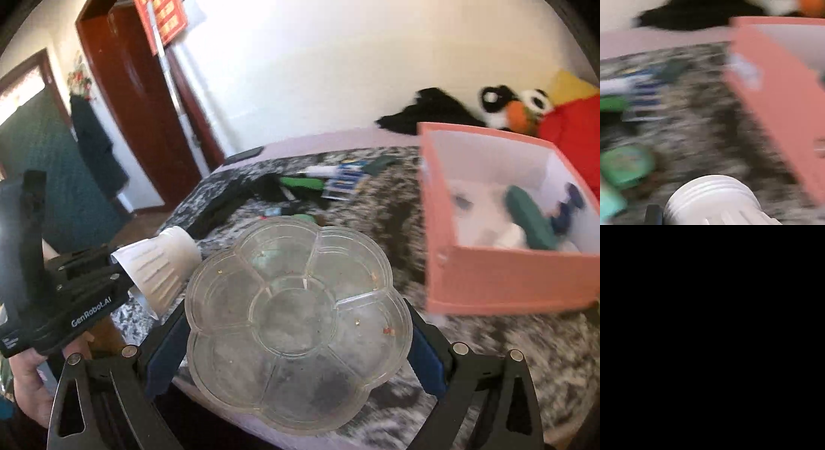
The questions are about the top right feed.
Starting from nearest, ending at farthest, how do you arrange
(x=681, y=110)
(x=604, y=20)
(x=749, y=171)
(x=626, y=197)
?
(x=626, y=197), (x=749, y=171), (x=681, y=110), (x=604, y=20)

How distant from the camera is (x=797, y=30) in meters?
0.523

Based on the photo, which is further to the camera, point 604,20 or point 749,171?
point 604,20

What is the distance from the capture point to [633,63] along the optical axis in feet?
1.878

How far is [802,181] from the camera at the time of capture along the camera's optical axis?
357 mm

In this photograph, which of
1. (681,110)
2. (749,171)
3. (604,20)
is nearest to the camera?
(749,171)

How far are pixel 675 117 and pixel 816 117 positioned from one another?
0.766 feet

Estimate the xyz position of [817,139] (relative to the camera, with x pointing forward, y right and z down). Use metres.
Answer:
(0.327, 0.134, 0.032)

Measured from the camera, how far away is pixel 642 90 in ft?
1.627

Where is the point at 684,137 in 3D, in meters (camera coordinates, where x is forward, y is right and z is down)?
(0.423, -0.044, 0.039)

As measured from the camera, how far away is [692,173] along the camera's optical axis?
365mm

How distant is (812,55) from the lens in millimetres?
586

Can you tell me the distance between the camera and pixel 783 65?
0.370 m

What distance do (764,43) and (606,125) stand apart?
274 millimetres

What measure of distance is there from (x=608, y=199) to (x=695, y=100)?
0.851ft

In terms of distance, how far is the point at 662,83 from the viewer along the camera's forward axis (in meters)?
0.525

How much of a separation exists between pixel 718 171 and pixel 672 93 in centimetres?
19.8

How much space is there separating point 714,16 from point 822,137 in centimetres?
58.7

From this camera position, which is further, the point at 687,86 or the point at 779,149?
the point at 687,86

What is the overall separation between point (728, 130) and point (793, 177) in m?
0.133

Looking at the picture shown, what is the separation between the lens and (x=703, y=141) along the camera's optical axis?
42.0 centimetres

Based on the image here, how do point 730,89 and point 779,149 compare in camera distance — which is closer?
point 779,149

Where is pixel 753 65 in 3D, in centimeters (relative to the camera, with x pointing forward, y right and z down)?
(44.2, 6.9, -7.7)
